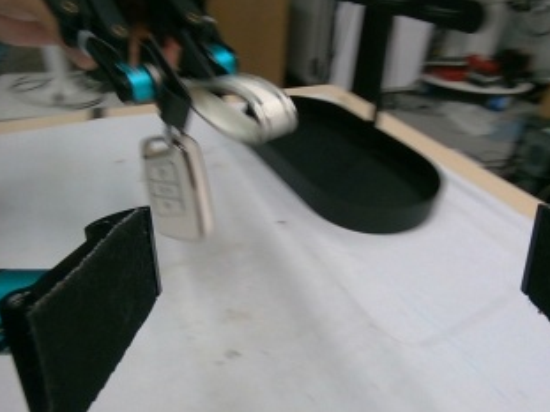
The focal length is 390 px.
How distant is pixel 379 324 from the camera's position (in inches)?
10.87

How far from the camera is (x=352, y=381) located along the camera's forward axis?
0.240 metres

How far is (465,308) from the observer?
291 mm

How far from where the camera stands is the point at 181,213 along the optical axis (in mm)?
236

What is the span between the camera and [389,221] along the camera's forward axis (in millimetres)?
353

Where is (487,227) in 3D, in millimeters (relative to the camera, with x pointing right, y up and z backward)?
(218, -22, -380)

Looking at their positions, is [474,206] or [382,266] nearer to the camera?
[382,266]

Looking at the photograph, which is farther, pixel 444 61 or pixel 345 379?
pixel 444 61

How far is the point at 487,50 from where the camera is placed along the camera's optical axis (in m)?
2.866

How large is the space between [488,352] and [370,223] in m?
0.143

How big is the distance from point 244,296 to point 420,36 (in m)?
2.261

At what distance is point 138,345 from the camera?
256 millimetres

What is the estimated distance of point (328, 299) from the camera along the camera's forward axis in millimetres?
295

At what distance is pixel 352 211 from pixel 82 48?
0.814 ft

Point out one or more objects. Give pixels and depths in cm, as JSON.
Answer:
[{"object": "tray", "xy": [349, 170], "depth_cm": 46.4}, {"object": "fob", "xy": [175, 186], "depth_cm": 22.7}]

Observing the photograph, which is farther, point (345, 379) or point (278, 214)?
point (278, 214)

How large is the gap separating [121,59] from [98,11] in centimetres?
2.3

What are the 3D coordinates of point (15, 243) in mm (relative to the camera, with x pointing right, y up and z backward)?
(-219, -31, -336)
